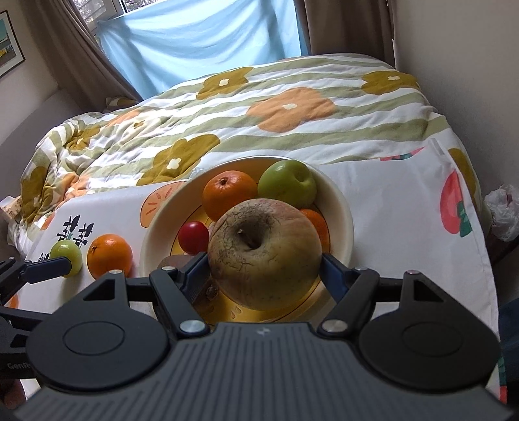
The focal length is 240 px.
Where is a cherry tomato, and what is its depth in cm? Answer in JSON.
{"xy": [193, 234], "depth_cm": 22.5}
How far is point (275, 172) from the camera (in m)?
0.217
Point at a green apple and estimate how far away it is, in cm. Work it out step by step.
Pixel: (289, 181)
Endpoints: (262, 174), (316, 190)
Size in the image = sqrt((316 - 262)^2 + (190 - 174)^2) = 56 px
Actual size: about 5.2 cm
Distance = focal length * actual size / size in the image = 240 * 5.2 / 56 = 22.3 cm
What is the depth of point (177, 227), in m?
0.260
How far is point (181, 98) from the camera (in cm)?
107.6
